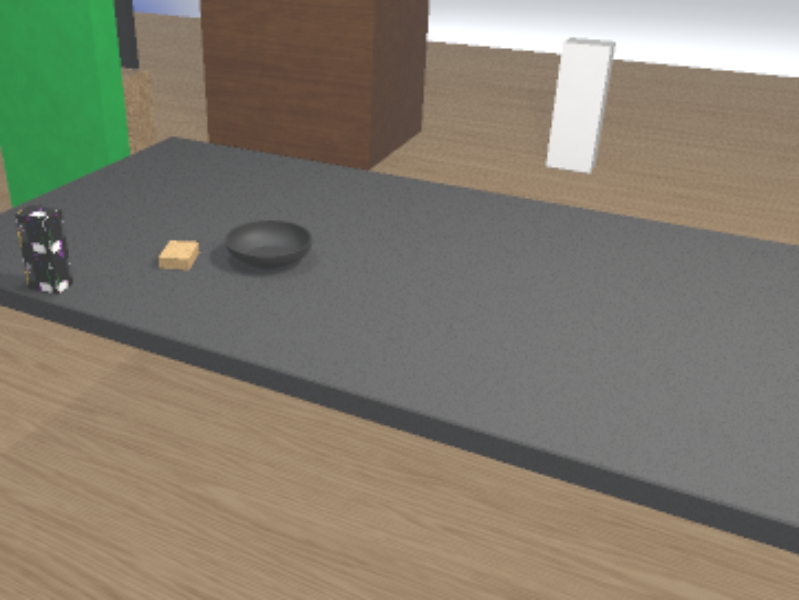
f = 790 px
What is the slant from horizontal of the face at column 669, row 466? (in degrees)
0
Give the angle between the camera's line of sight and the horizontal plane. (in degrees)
29
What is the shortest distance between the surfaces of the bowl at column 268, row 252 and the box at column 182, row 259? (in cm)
4.0
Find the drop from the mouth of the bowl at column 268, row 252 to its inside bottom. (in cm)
2.8
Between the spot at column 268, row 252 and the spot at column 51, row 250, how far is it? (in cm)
27.7
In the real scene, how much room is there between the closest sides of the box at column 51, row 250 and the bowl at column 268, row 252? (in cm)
19.3
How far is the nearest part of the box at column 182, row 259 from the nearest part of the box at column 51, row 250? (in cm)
10.8
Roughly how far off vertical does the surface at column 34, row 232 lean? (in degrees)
0
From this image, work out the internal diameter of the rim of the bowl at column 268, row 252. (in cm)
10.9
